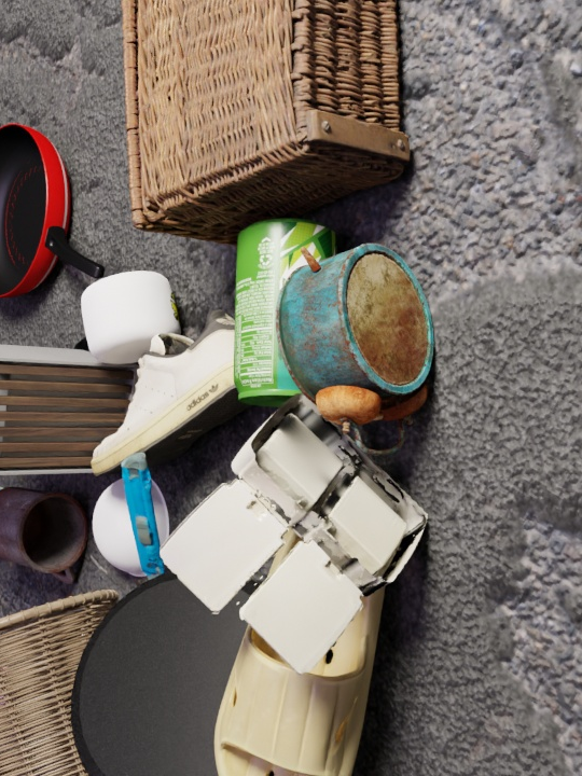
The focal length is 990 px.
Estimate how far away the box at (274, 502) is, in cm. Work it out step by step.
Opposite edges: (361, 452), (214, 614)
Real size across the line of sight ≈ 16.0 cm
Size in the image = √((361 - 214)² + (614 - 452)²) = 219 px
Distance = focal length × real size / size in the image = 990 × 16.0 / 219 = 72.3 cm
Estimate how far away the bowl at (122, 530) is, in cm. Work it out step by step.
Opposite edges: (122, 479), (122, 572)
Real size across the line of sight ≈ 9.7 cm
Size in the image = 572 - 479 = 93 px
Distance = focal length × real size / size in the image = 990 × 9.7 / 93 = 103.3 cm
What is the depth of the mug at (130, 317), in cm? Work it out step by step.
Opposite edges: (82, 322), (179, 322)
Real size across the line of sight ≈ 9.8 cm
Size in the image = 179 - 82 = 97 px
Distance = focal length × real size / size in the image = 990 × 9.8 / 97 = 100.0 cm
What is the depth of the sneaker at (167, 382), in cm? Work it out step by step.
Opposite edges: (231, 316), (95, 473)
Real size across the line of sight ≈ 19.9 cm
Size in the image = √((231 - 95)² + (473 - 316)²) = 208 px
Distance = focal length × real size / size in the image = 990 × 19.9 / 208 = 94.7 cm
